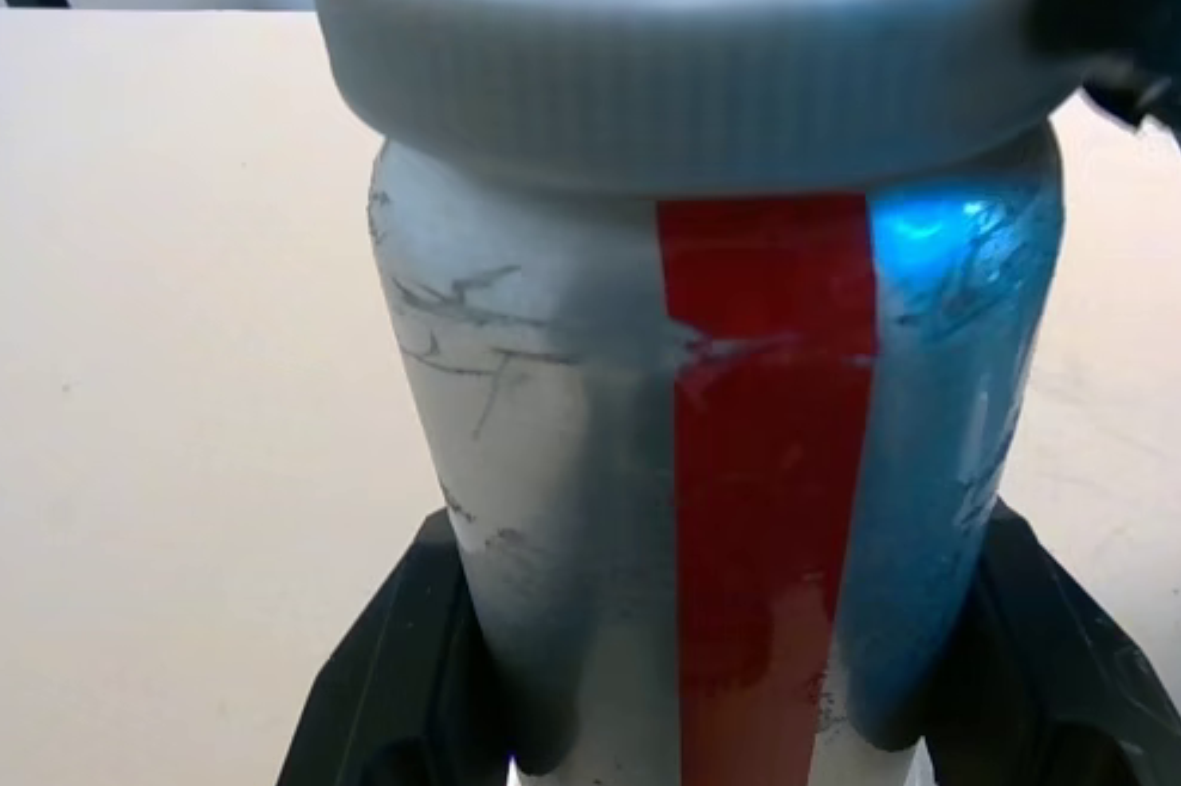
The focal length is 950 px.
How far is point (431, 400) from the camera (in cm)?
8.0
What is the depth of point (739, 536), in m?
0.077
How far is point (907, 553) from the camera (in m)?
0.084
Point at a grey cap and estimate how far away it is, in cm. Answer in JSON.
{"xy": [613, 44], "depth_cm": 5.5}
